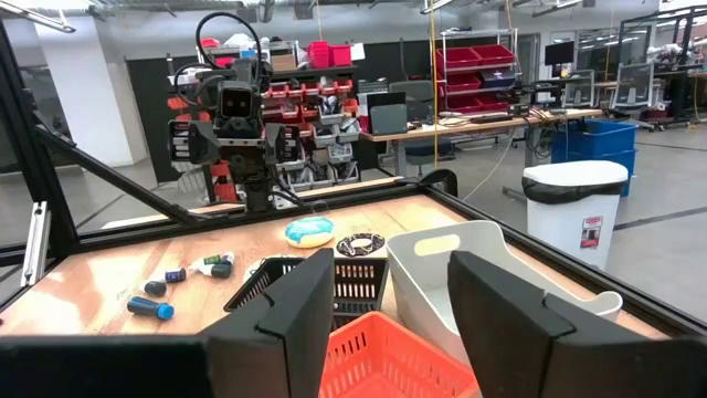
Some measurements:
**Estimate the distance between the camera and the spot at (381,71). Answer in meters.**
4.6

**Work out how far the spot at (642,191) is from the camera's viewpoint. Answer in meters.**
2.8

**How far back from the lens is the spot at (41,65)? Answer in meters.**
4.1

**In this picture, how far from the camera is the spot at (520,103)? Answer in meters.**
2.9

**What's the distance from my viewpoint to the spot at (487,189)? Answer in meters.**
3.1

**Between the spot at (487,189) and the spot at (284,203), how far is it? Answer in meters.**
2.7

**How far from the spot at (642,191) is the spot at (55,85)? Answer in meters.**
6.1

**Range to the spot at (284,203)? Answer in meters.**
0.8

